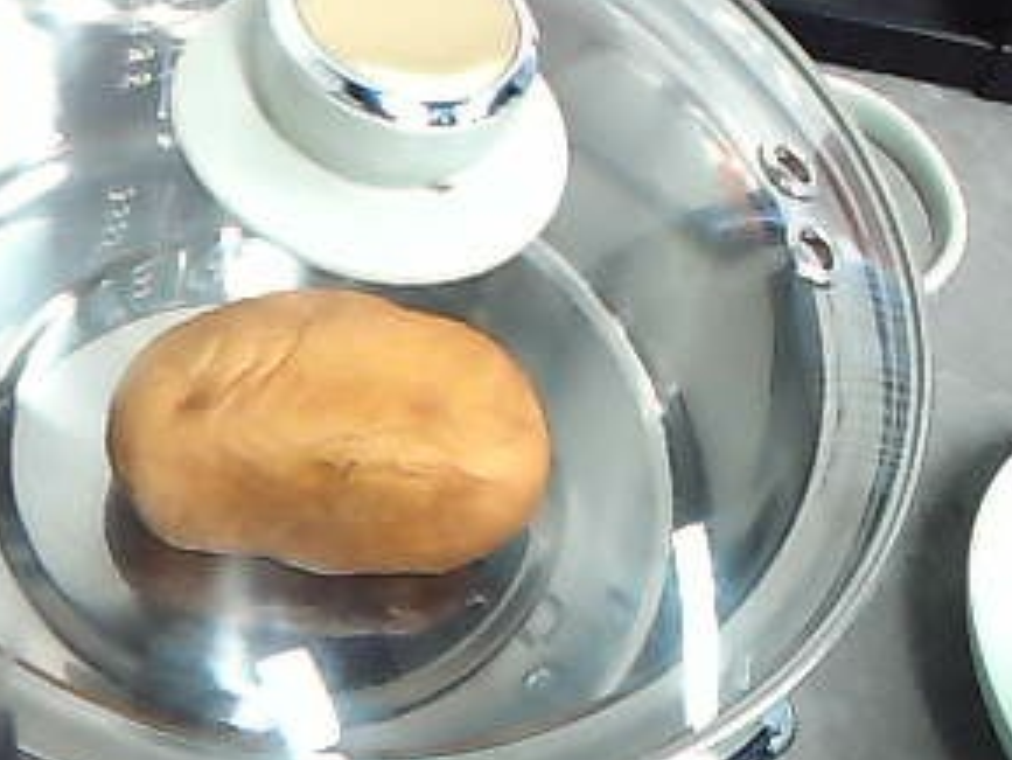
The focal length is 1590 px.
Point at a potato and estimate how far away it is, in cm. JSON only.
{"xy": [341, 432], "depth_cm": 33.0}
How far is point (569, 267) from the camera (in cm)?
43.1
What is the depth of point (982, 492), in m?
0.508
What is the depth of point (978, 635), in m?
0.446
